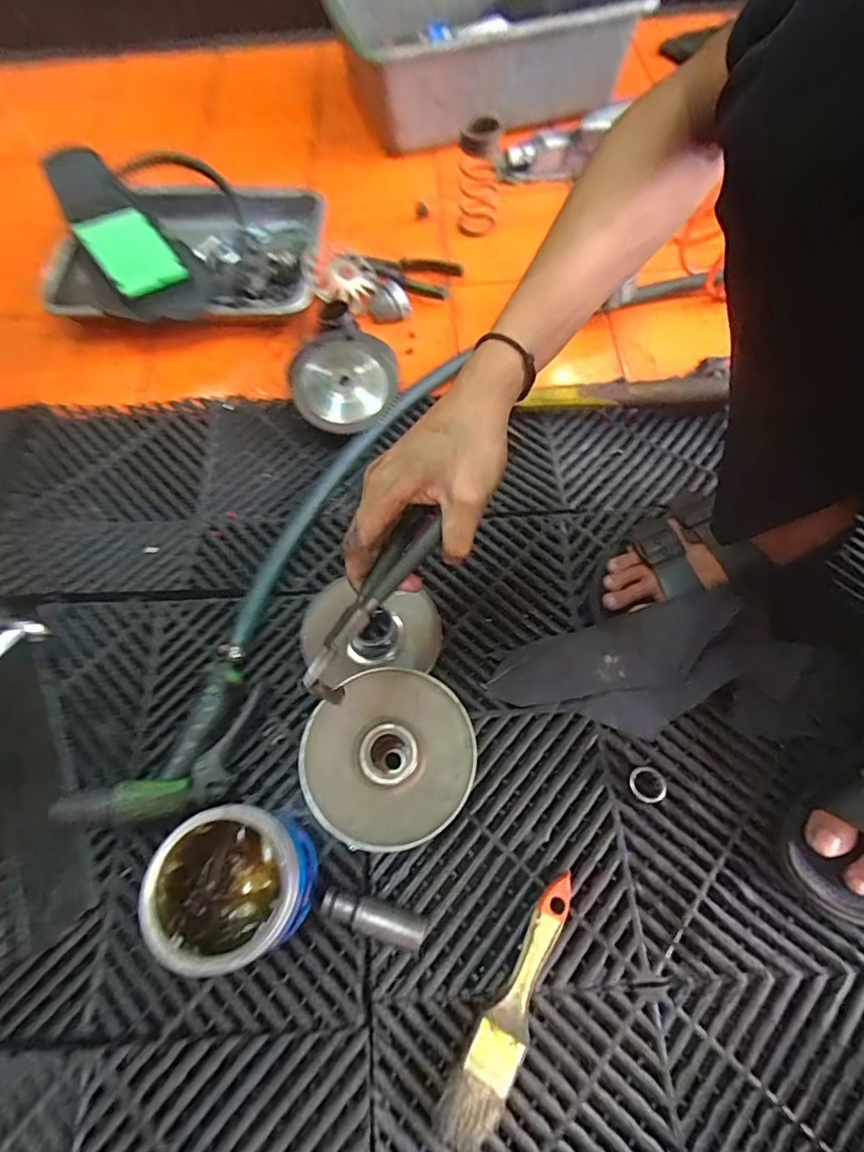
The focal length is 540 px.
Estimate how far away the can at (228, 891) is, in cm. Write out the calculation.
Edges: (139, 891), (314, 891)
Physical size ~ 13.0 cm
Size in pixels = 314 - 139 = 175 px
Distance from the camera = focal length * physical size / size in pixels = 540 * 13.0 / 175 = 40.1 cm
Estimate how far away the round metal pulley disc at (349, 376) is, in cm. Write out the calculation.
Edges: (288, 382), (398, 382)
Physical size ~ 13.1 cm
Size in pixels = 398 - 288 = 110 px
Distance from the camera = focal length * physical size / size in pixels = 540 * 13.1 / 110 = 64.3 cm
